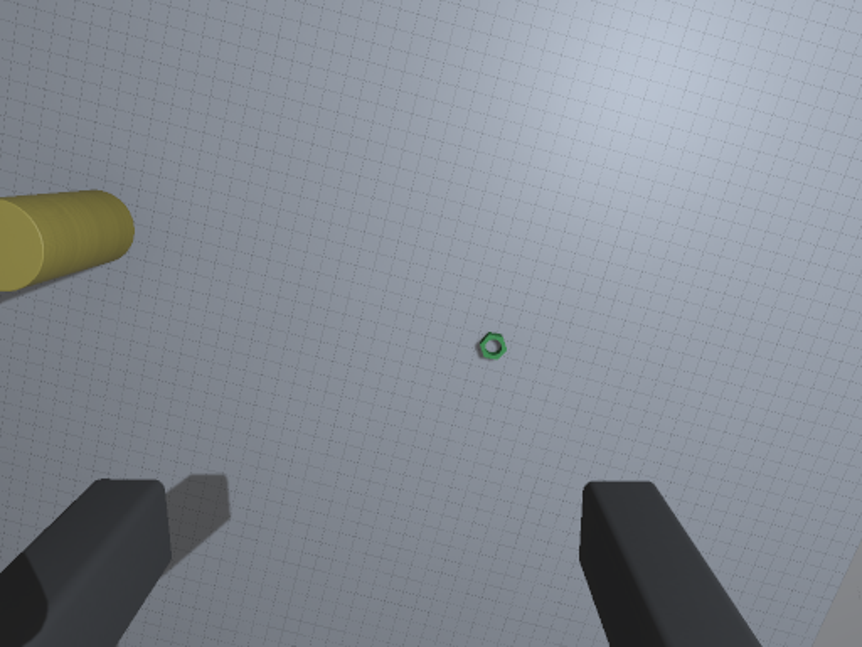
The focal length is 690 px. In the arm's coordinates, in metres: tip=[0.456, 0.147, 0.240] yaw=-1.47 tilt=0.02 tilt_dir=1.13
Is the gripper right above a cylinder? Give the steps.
Cylinder: pixel (59, 235)
Going straight down, the gripper lands at: (424, 277)
Gap right in the image: about -0.154 m
Gap up in the image: about 0.031 m
Image right, in the arm's axes = (cos(yaw), sin(yaw)) = (cos(-1.47), sin(-1.47)) = (0.101, -0.995)
Image up, in the arm's axes = (-sin(yaw), cos(yaw)) = (0.995, 0.101)
Move = gap right * image right + gap up * image up = -0.154 * (0.101, -0.995) + 0.031 * (0.995, 0.101) = (0.015, 0.156) m
New position = tip + move = (0.456, 0.147) + (0.015, 0.156) = (0.471, 0.303) m
Length of the move = sqrt(0.015^2 + 0.156^2) = 0.157 m
Lined up (within 0.02 m)? 0.157 >= 0.02, so no
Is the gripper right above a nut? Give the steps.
Nut: pixel (494, 354)
Going straight down, the gripper lands at: (424, 277)
Gap right in the image: about 0.037 m
Gap up in the image: about -0.040 m
Image right, in the arm's axes = (cos(yaw), sin(yaw)) = (cos(-1.47), sin(-1.47)) = (0.101, -0.995)
Image up, in the arm's axes = (-sin(yaw), cos(yaw)) = (0.995, 0.101)
Move = gap right * image right + gap up * image up = 0.037 * (0.101, -0.995) + (-0.040) * (0.995, 0.101) = (-0.036, -0.041) m
New position = tip + move = (0.456, 0.147) + (-0.036, -0.041) = (0.420, 0.106) m
Length of the move = sqrt((-0.036)^2 + (-0.041)^2) = 0.055 m
Lined up (within 0.02 m)? 0.055 >= 0.02, so no
